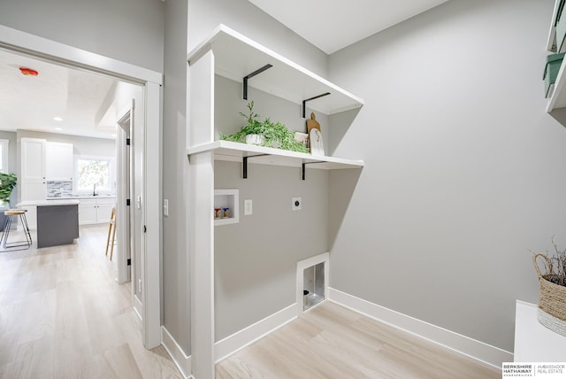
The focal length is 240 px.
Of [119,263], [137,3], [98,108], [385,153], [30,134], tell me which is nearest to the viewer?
[137,3]

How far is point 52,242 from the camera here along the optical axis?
4.55 m

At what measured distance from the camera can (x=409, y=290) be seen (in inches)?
77.8

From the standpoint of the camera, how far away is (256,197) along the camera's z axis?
6.28ft

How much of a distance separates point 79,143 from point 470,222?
8879 millimetres

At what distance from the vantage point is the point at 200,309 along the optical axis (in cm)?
139

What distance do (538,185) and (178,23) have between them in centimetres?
246

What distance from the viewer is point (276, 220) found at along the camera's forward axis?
2.06m

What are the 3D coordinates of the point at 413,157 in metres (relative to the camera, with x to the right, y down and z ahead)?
(1.06, -0.26, 1.96)

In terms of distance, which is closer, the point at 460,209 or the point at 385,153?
the point at 460,209

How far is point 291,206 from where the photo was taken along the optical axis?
7.14ft

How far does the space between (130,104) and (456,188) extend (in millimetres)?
2870

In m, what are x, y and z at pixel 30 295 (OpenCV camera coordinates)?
(-2.74, 1.15, 2.63)

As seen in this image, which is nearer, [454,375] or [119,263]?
[454,375]

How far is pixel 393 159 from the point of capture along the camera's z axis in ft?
6.80

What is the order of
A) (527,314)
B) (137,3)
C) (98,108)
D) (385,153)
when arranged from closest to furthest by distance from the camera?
(527,314) < (137,3) < (385,153) < (98,108)

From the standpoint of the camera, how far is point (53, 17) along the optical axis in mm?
1354

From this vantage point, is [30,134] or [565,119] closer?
[565,119]

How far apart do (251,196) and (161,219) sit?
0.69 metres

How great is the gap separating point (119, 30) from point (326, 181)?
2.04 m

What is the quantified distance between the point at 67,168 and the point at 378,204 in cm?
791

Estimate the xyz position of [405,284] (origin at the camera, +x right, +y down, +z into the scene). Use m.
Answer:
(1.01, 0.78, 2.00)

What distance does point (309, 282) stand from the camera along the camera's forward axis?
98.2 inches
